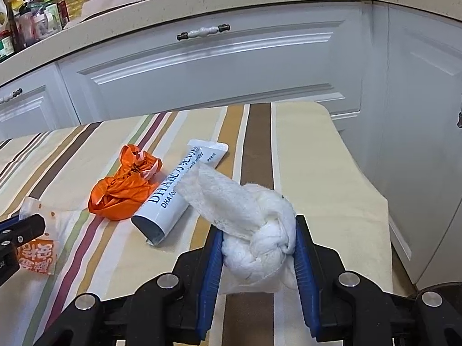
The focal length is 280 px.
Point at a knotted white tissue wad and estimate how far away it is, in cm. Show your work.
Pixel: (257, 221)
Opposite edges: (216, 171), (281, 271)
Size in the image = √((281 - 216)² + (271 - 171)²) = 119 px
Real size ≈ 5.2 cm
Distance from the camera = focal length × real size / size in the image = 280 × 5.2 / 119 = 12.2 cm
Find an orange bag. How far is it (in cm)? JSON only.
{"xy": [118, 195], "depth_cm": 21.5}
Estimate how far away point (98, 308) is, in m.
0.061
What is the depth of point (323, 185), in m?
0.234
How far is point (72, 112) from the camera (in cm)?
62.0
